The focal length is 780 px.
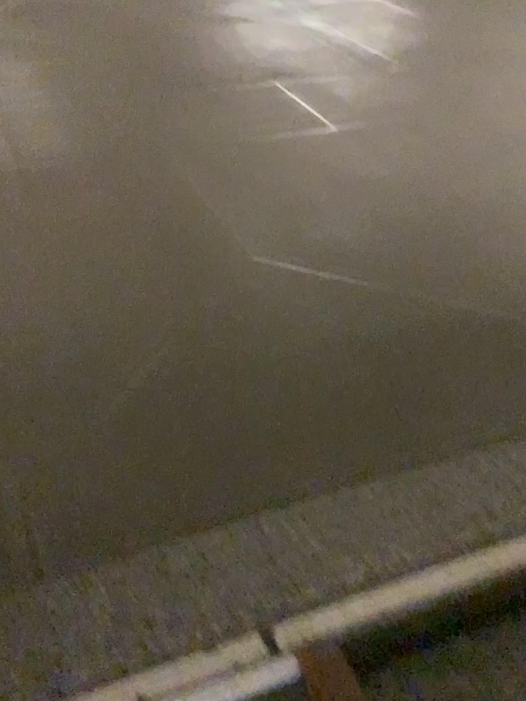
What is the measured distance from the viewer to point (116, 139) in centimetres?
336

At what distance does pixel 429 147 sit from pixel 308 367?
5.64 feet

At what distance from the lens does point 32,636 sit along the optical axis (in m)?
1.37

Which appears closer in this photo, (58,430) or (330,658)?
(330,658)

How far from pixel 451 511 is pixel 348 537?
0.76ft

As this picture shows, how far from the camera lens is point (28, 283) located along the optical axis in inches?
93.0

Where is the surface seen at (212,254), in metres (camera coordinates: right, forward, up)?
(-0.16, 2.52, 0.31)

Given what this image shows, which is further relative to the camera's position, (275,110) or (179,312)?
(275,110)

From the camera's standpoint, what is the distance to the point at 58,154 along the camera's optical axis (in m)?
3.22

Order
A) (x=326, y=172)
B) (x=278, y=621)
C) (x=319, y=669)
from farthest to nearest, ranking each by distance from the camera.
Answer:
1. (x=326, y=172)
2. (x=278, y=621)
3. (x=319, y=669)

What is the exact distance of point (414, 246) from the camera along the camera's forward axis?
2578 millimetres

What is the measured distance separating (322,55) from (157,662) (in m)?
4.04

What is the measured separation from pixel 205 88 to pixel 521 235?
6.67ft

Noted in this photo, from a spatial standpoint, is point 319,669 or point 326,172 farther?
point 326,172

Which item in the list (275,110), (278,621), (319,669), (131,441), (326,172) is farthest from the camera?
(275,110)

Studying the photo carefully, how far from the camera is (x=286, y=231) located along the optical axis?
2652mm

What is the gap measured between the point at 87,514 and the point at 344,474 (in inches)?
21.6

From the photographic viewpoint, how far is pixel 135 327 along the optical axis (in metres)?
2.18

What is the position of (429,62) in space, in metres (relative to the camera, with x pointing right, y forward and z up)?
(0.98, 4.50, 1.69)

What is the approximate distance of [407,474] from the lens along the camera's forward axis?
171 cm

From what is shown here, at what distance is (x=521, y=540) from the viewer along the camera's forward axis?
5.04ft

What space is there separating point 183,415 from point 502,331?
938 mm

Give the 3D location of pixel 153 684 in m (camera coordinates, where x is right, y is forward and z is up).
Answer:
(-0.18, 1.28, -0.54)
